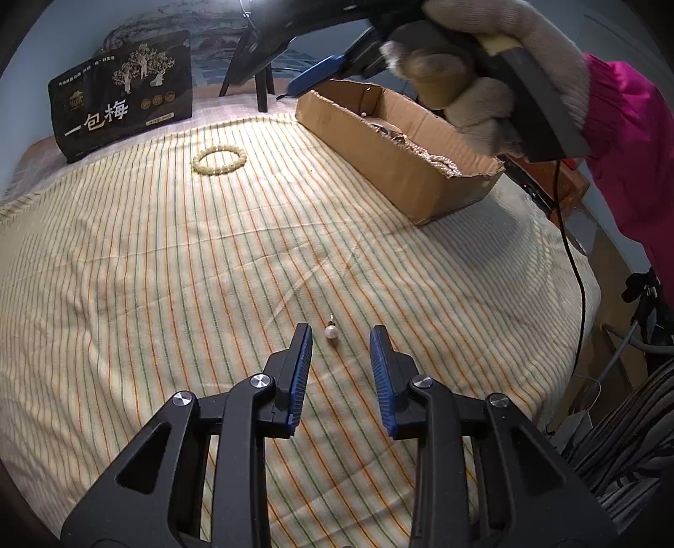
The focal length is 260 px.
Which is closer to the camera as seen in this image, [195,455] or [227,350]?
[195,455]

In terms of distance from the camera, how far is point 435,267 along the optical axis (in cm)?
21.8

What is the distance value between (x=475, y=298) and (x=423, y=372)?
0.300 ft

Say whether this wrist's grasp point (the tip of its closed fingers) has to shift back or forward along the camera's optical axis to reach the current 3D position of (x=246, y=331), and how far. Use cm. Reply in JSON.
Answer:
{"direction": "forward", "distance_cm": 2.1}

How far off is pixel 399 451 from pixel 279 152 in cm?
30.4

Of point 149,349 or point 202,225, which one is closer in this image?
point 149,349

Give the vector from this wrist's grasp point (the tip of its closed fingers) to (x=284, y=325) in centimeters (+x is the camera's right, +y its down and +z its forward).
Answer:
(-3.3, 0.2, 2.9)

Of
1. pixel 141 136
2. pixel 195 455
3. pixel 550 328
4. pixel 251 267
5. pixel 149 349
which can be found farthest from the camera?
pixel 141 136

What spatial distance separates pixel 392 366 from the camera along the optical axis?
83mm

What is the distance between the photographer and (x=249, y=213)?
20.8cm

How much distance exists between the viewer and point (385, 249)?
0.22 m

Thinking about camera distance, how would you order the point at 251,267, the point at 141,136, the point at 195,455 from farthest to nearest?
the point at 141,136
the point at 251,267
the point at 195,455

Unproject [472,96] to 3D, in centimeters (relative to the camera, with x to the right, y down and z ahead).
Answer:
(6.4, -8.1, 9.2)

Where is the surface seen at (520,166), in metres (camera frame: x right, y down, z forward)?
(1.211, -0.661, 1.318)

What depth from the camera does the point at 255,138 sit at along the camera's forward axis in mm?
285

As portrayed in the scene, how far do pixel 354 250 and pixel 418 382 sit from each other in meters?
0.15

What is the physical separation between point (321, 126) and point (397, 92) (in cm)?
214.8

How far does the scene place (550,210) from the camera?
1.26 meters

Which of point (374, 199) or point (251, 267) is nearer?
point (251, 267)

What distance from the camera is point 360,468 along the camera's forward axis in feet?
0.38

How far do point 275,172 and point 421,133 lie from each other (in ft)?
0.82

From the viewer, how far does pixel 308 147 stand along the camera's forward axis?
0.29m

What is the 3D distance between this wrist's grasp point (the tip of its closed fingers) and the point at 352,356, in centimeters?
3.5

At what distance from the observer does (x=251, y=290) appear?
0.17 meters

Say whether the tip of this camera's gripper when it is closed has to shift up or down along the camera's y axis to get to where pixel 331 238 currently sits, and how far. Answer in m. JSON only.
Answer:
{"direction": "up", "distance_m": 0.058}

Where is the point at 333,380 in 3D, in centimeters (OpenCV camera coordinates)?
(-0.2, 6.8, 14.5)
